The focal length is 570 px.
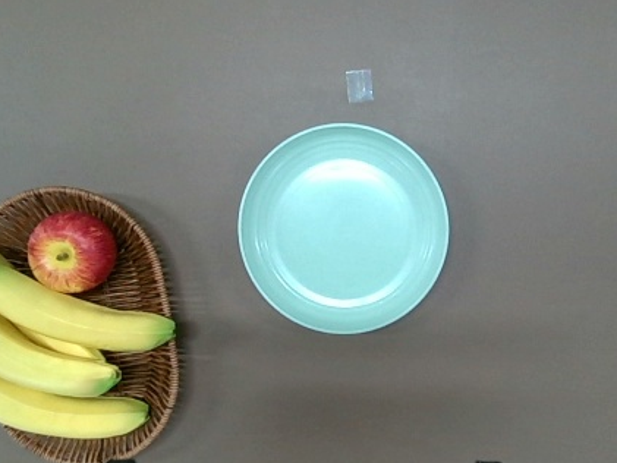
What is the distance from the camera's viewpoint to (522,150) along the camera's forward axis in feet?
1.75

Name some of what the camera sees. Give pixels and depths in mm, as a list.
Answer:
- mint-green plate (343, 227): 552 mm
- wicker basket (148, 296): 570 mm

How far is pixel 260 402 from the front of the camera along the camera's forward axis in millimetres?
576

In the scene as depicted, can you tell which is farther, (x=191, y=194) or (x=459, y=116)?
(x=191, y=194)

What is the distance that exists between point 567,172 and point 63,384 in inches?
20.04

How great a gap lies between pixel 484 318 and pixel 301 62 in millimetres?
305

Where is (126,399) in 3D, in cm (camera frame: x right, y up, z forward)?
(-18.1, -16.8, 56.9)

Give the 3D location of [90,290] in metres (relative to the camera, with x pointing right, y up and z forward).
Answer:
(-0.219, -0.060, 0.583)

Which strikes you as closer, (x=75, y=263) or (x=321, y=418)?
(x=75, y=263)

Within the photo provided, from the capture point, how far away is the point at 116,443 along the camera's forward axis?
0.58m

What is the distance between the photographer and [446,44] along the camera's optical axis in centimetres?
53.6

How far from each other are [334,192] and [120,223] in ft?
0.67

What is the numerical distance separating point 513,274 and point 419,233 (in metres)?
0.10

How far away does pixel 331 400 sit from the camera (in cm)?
56.6

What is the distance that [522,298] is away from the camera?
0.54 meters

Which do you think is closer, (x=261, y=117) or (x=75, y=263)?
(x=75, y=263)

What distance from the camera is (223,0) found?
22.04 inches

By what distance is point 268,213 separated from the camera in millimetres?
555
